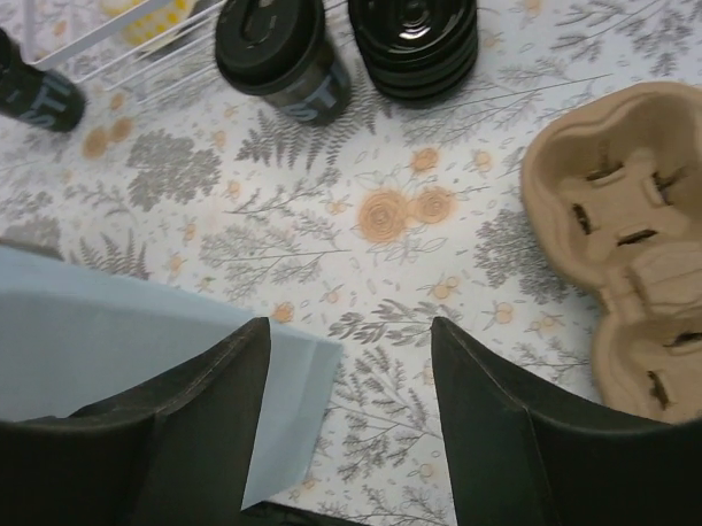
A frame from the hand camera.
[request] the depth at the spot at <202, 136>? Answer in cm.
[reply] approx. 45.6 centimetres
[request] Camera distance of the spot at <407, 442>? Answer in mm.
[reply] approx. 329 millimetres
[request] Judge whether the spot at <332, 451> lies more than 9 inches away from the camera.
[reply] yes
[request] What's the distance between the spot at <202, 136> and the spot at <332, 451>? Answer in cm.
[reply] approx. 32.5 centimetres
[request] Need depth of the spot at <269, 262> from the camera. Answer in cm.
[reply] approx. 40.0 centimetres
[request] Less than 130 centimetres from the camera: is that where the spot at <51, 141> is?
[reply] yes
